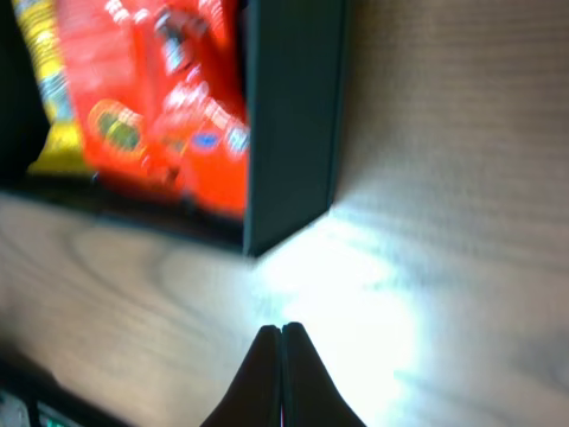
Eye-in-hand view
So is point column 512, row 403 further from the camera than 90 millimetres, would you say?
Yes
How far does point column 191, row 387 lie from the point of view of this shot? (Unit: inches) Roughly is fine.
11 inches
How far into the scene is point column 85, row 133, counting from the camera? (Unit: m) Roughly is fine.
0.18 metres
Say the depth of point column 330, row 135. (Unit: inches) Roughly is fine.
7 inches
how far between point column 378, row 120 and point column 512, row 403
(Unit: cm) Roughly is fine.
15 centimetres
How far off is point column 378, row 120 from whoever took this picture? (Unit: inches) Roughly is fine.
7 inches
